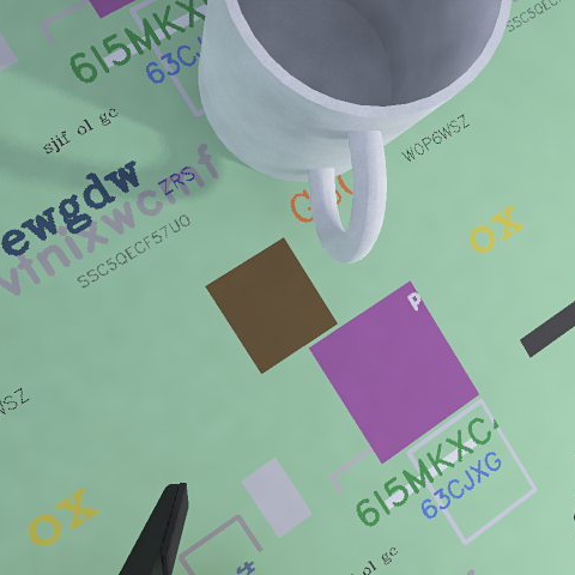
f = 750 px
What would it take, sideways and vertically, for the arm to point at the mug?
left: 1.1 cm, then up: 3.8 cm

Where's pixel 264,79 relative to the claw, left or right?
left

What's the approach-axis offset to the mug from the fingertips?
20.4 cm

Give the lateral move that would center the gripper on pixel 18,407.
left: 13.2 cm

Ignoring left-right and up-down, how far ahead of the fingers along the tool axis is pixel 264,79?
9.3 cm

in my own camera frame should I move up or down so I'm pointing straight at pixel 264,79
up

